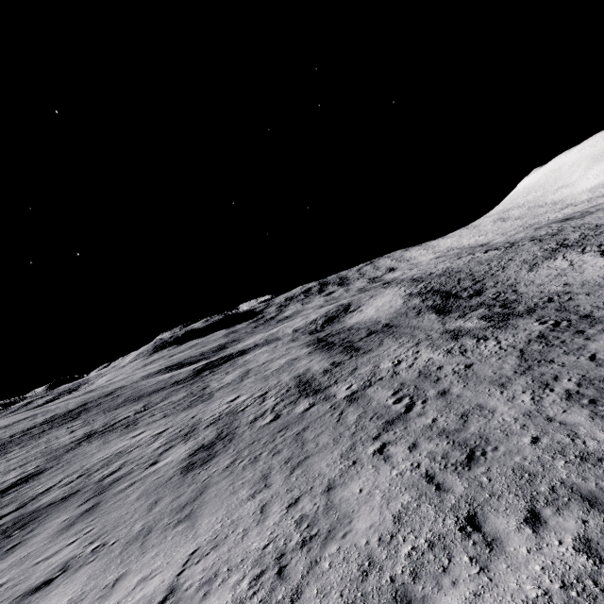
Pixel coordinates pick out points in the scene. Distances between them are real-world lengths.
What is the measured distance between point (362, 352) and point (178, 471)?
1622 cm

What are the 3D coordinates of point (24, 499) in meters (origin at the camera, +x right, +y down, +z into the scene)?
(-16.55, 11.77, 17.98)

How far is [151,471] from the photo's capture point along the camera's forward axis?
1560 centimetres

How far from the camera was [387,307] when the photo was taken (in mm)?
46062

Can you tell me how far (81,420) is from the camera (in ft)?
120

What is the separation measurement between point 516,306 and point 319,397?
63.0ft

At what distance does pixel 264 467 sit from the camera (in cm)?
1180

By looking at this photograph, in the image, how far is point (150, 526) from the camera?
10.4m

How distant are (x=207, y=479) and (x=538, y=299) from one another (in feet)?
91.3

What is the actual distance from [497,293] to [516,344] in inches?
776

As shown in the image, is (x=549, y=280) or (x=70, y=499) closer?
(x=70, y=499)

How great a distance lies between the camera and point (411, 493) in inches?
297

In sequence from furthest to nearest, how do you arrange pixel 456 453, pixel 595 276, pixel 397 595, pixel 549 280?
pixel 549 280 → pixel 595 276 → pixel 456 453 → pixel 397 595

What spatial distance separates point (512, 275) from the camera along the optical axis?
38.2 meters

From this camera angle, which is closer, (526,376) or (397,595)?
(397,595)

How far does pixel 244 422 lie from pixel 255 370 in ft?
48.1

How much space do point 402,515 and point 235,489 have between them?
6.48 meters

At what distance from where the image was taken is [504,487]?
6727mm

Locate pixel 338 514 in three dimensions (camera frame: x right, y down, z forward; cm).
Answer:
(92, 540, 766)

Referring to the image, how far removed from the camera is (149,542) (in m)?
9.49

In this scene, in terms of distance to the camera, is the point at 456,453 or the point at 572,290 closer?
the point at 456,453

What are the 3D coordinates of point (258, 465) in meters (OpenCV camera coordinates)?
(-1.77, 6.60, 12.16)

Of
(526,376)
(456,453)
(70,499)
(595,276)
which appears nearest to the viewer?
(456,453)
